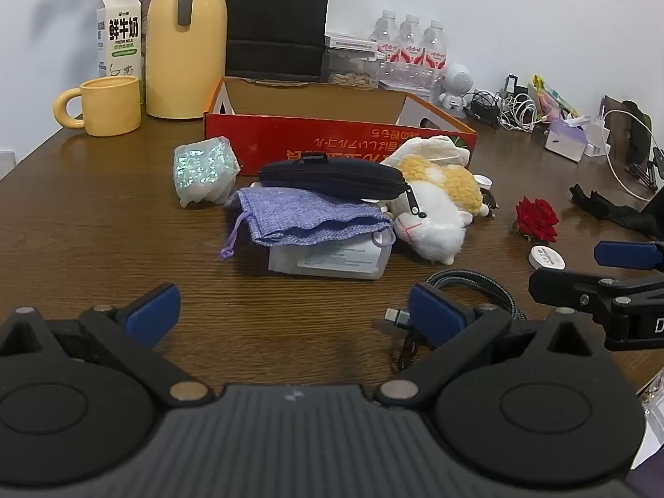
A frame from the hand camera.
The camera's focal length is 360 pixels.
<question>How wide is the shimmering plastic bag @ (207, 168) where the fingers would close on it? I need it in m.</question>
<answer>approx. 0.058 m</answer>
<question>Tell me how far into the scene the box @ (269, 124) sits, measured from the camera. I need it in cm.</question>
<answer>approx. 36.4 cm</answer>
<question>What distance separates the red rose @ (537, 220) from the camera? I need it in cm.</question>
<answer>approx. 31.8 cm</answer>
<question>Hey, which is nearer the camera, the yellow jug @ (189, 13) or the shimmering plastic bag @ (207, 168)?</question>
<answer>the shimmering plastic bag</answer>
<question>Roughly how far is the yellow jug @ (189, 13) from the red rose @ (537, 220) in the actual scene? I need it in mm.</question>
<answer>approx. 526 mm</answer>
